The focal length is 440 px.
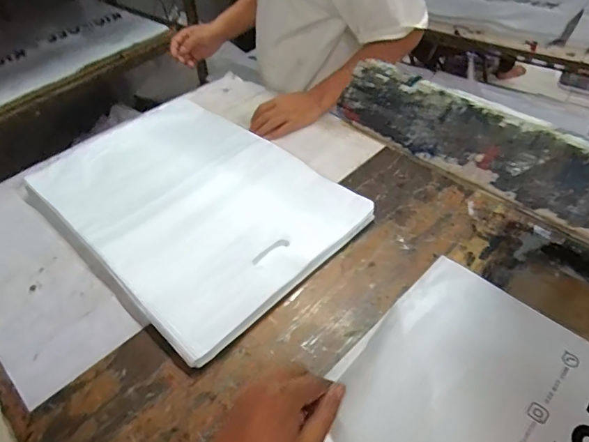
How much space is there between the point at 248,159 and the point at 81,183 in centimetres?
29.1

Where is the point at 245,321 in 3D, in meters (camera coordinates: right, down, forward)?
(-0.064, 0.133, 0.587)

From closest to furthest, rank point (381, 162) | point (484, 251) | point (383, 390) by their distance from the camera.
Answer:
point (383, 390)
point (484, 251)
point (381, 162)

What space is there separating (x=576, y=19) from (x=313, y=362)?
1135 mm

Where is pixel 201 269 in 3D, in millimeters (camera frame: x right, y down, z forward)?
(-135, 70, 642)

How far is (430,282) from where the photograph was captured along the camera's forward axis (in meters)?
0.63

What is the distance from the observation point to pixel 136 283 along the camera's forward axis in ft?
2.06

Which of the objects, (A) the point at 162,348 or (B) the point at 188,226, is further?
(B) the point at 188,226

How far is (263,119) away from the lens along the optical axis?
35.16 inches

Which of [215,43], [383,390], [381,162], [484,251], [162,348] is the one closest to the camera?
[383,390]

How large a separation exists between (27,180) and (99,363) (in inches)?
16.33

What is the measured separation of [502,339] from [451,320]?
6.5cm

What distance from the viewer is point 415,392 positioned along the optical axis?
1.714 ft

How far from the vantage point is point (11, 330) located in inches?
23.53

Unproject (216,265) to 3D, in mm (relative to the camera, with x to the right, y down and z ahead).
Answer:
(-113, 65, 645)

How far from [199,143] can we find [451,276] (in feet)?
1.66

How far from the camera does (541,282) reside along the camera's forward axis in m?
0.61

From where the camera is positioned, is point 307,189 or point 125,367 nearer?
point 125,367

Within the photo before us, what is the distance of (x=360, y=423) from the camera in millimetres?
490

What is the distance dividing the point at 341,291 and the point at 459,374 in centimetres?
18.3

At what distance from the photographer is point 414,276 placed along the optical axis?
641 millimetres

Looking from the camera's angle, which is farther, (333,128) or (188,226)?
(333,128)

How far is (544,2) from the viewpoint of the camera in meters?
1.19
